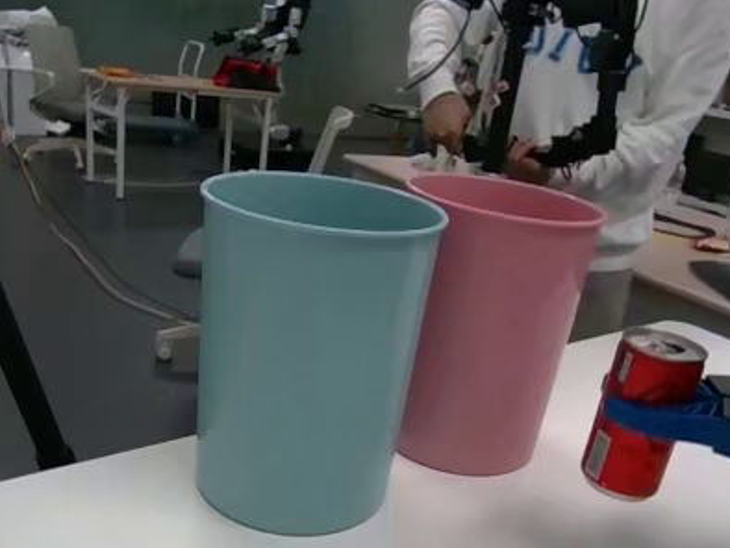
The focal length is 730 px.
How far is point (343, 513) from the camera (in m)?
0.460
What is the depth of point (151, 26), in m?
4.940
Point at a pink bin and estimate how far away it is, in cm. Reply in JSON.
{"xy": [508, 282], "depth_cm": 48.2}
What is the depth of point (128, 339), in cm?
256.0
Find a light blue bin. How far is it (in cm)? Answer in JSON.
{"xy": [310, 323], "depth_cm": 38.5}
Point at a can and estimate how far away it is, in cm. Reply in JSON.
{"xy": [641, 363], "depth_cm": 41.7}
